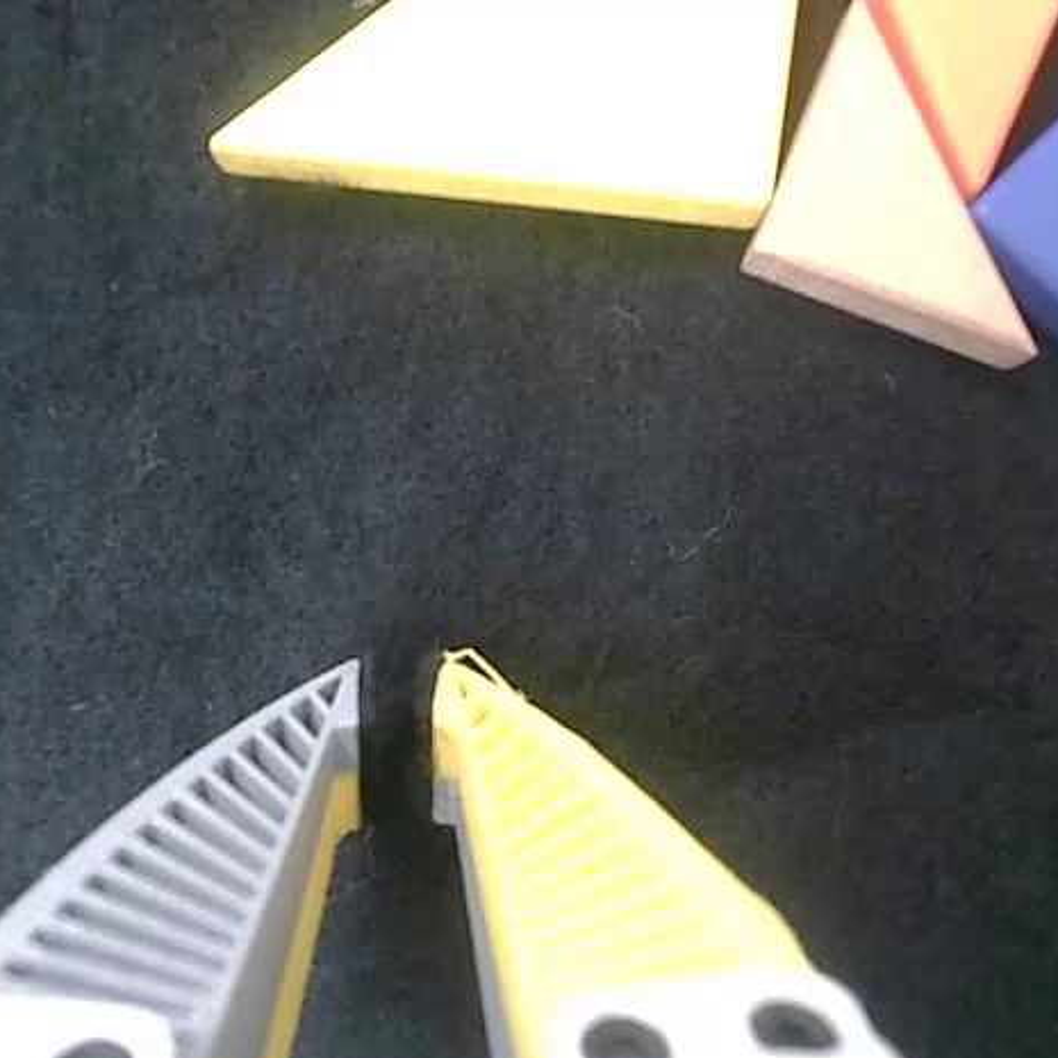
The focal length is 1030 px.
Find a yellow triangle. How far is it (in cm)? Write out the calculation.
Position in the image: (633, 108)
Edges: (293, 77), (780, 114)
Apparent size = sqrt((780 - 293)**2 + (114 - 77)**2) = 488 px
Actual size ~ 5.8 cm
Depth = focal length * actual size / apparent size = 1030 * 5.8 / 488 = 12.2 cm
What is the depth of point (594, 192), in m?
0.125
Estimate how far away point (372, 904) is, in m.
0.128
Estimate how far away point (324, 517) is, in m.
0.131
